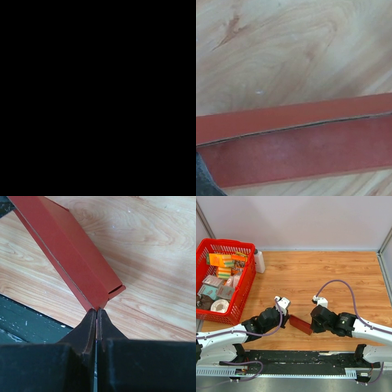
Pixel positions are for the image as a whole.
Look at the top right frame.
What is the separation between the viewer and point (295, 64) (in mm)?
266

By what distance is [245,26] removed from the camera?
26.0 cm

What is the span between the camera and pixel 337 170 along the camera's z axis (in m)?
0.16

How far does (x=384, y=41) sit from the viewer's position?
0.970 feet

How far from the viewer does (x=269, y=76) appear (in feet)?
0.84

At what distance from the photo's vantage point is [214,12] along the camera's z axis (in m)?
0.25

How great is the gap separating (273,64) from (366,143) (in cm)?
11.2

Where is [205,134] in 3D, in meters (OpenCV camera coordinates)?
(-0.031, 0.013, 0.141)

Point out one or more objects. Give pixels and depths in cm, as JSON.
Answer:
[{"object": "paper box", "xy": [342, 135], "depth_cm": 16.0}]

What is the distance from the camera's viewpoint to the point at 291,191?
244 mm

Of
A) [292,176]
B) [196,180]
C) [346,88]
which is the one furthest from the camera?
[346,88]

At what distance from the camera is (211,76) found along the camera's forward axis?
0.24m

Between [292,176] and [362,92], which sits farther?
[362,92]

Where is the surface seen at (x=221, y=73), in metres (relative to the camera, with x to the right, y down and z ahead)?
(-0.045, -0.016, 0.246)

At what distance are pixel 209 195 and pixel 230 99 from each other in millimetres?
150

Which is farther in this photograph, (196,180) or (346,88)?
(346,88)

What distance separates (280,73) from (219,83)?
0.04 metres

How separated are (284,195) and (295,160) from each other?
0.09 meters
